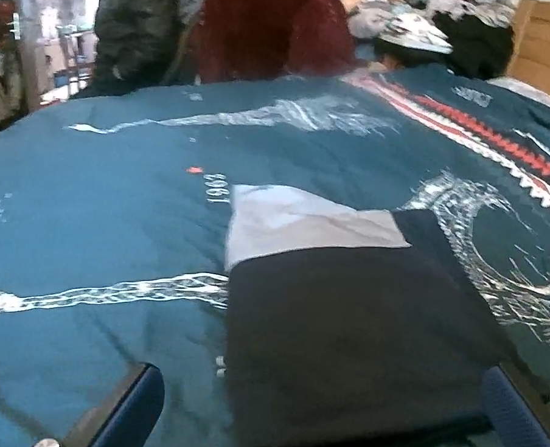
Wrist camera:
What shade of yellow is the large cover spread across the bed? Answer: The large cover isn't yellow; it is a dark teal blue.
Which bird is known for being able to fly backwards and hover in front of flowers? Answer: The hummingbird can hover in front of flowers and fly backwards.
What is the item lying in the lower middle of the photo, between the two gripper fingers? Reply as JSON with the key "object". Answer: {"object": "folded piece of dark cloth with a pale band along its top"}
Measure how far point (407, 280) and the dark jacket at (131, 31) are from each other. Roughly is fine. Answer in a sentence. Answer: The 3D distance between point (407, 280) and the dark jacket at (131, 31) comes to 1.23m.
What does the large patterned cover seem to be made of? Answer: Woven fabric
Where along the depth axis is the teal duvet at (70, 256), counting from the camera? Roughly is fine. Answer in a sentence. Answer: The distance between the lens and the teal duvet at (70, 256) is 0.40m.
